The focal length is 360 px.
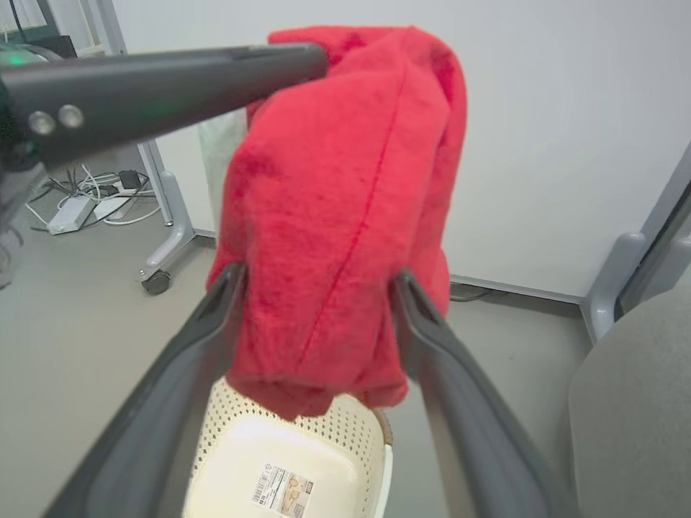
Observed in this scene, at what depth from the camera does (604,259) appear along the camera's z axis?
25.90 inches

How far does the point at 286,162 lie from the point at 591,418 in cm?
50.5

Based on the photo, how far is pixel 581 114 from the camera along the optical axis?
52.3cm

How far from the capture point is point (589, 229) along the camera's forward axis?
631 mm

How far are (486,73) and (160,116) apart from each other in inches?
22.17

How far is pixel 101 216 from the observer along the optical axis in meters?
1.11

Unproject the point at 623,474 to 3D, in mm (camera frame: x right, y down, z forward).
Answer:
(265, 205, 337)

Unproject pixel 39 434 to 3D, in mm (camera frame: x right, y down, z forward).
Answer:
(-541, 312, 564)

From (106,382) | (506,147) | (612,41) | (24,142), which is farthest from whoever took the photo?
(106,382)

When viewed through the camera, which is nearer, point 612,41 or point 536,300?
point 612,41

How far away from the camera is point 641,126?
0.51m

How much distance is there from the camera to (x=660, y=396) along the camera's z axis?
331 millimetres

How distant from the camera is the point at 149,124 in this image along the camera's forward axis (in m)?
0.08

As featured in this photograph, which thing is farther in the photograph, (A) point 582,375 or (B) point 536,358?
(B) point 536,358

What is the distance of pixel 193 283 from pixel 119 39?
1.791 feet

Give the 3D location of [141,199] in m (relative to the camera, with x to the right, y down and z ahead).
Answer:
(-0.740, -0.216, 1.212)

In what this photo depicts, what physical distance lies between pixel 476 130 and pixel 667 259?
0.40 meters

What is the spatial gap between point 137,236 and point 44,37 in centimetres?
106.4

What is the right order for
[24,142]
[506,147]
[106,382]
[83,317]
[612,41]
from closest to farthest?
[24,142] < [612,41] < [506,147] < [106,382] < [83,317]

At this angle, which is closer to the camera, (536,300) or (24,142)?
(24,142)

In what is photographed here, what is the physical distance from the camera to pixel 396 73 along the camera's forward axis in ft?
0.30

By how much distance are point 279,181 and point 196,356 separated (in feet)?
0.16

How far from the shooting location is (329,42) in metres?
0.10
